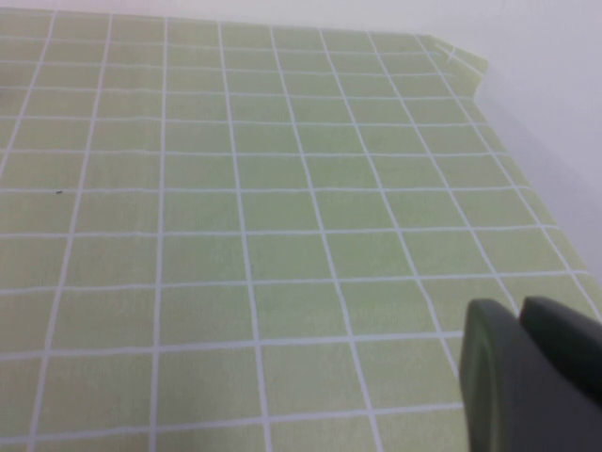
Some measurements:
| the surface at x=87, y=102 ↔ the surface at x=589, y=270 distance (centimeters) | 35.8 |
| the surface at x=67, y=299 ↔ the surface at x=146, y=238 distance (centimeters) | 5.6 |
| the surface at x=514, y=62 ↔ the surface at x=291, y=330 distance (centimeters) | 42.4 |
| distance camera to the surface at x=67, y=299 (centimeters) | 28.5 |
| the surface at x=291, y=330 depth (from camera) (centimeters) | 28.6 |
